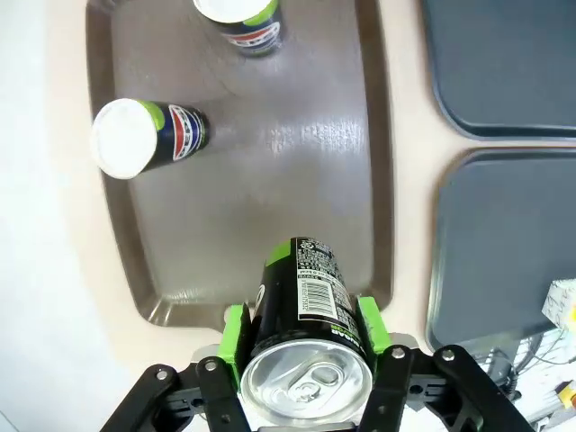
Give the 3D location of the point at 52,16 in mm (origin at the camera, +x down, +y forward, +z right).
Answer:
(-246, 260, -284)

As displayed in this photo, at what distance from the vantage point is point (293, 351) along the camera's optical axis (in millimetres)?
111

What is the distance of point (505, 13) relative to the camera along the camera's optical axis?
0.794ft

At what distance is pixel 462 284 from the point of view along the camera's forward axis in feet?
1.124

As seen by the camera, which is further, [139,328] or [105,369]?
[105,369]

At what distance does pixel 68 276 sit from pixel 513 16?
63.5 centimetres

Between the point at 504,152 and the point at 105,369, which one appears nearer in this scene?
the point at 504,152

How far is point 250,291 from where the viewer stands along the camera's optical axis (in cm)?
35.4

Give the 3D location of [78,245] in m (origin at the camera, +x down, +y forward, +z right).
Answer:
(0.031, 0.352, -0.264)

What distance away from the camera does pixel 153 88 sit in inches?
11.35

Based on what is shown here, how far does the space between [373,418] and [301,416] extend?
2.03 inches

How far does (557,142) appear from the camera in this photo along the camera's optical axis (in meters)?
0.283

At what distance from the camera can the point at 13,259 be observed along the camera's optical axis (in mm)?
374

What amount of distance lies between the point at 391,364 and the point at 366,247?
24.0cm

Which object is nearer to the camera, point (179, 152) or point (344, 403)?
point (344, 403)

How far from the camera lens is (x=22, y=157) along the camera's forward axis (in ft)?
1.047

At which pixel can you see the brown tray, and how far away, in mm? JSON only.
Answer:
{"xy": [297, 180], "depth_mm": 313}

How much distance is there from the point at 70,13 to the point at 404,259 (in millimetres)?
479
